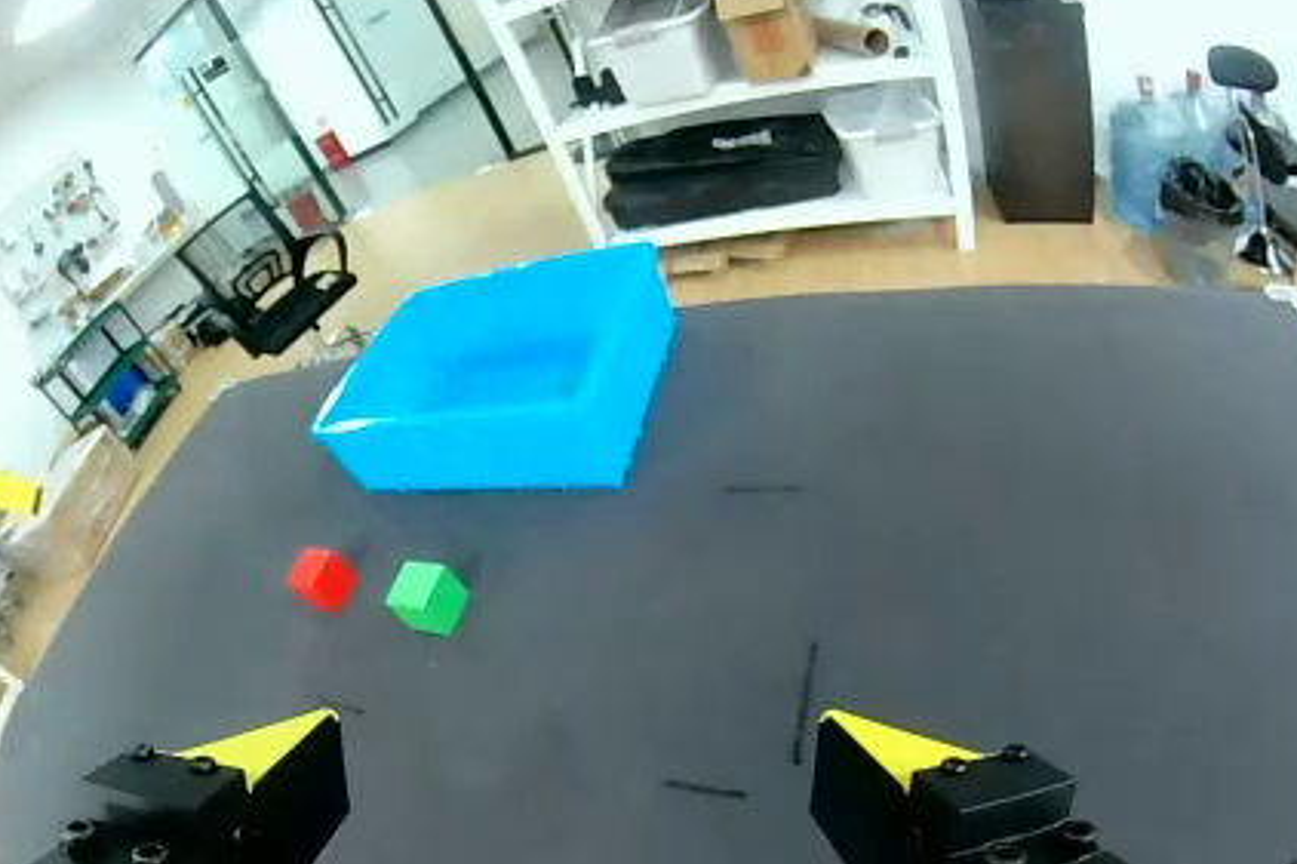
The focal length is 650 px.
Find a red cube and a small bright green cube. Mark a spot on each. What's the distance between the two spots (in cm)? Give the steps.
Red cube: pixel (324, 579), depth ≈ 40.2 cm
Small bright green cube: pixel (428, 594), depth ≈ 34.8 cm
Gap across the image ≈ 8.8 cm
Depth gap = 40.2 - 34.8 = 5.4 cm
Total distance = √(gap across the image² + depth gap²) = √(8.8² + 5.4²) = 10.3 cm
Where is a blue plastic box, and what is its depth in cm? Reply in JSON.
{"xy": [508, 379], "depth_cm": 50.4}
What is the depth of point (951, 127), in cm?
128.0
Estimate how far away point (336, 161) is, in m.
3.62
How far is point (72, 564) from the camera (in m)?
2.23
